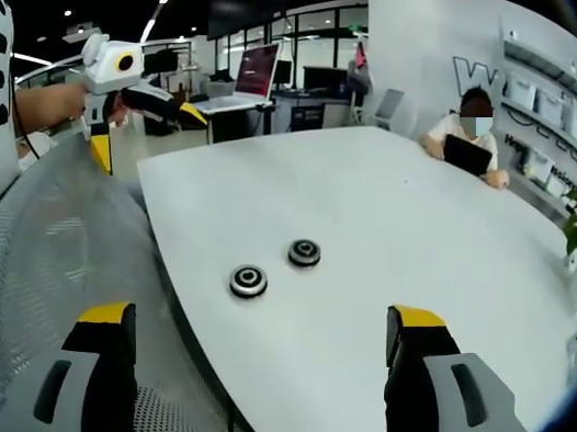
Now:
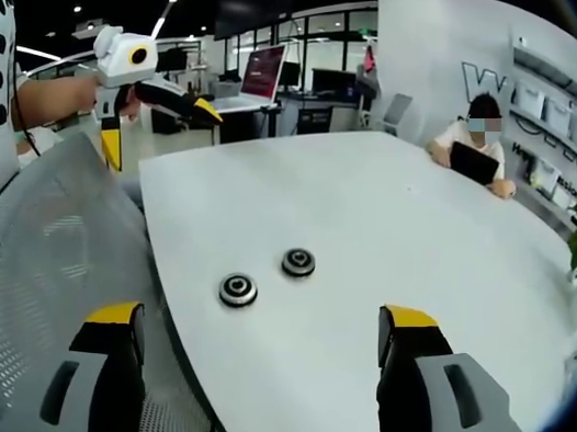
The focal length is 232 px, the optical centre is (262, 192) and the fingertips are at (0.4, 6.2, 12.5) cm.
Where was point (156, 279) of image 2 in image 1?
[163, 274]
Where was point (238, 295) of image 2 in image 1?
[249, 286]
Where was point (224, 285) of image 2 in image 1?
[234, 277]
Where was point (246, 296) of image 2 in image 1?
[257, 287]
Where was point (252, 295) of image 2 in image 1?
[263, 286]
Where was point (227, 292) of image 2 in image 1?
[238, 283]
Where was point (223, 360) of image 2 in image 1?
[238, 351]
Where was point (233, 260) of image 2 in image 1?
[239, 253]
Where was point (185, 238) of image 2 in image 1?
[190, 234]
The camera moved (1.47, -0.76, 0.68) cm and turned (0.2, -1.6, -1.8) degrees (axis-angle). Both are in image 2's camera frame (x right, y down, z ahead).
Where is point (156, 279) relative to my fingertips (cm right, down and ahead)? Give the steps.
Match in image 1: (163, 274)
Lens distortion: too large to triangulate
Depth ~ 28.4 cm
Right of the camera ~ -14.7 cm
Down from the camera ~ 12.1 cm
Offset = (right, down, depth) - fingertips = (-14.7, 12.1, 28.4) - (0.4, 6.2, 12.5) = (-15.1, 5.9, 15.9) cm
Between the fingers? no
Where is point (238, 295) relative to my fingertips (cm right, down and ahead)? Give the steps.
Match in image 1: (249, 286)
Lens distortion: small
With the camera's turn undone = (249, 286) rotated by (-0.2, 1.6, 1.8) degrees = (253, 286)
Disparity in x = 253 - 238 = 15 px
Pixels from centre = 253 - 262 = -9 px
Depth = (focal length * move right - pixels from centre * move ahead) / disparity = (232 * 1.47 - (-9) * 0.68) / 15 = (341.04 - (-6.12)) / 15 = 347.16 / 15 = 23.1 cm
Right of the camera ~ -2.5 cm
Down from the camera ~ 11.0 cm
Offset = (right, down, depth) - fingertips = (-2.5, 11.0, 23.1) - (0.4, 6.2, 12.5) = (-2.9, 4.8, 10.6) cm
Between the fingers? no
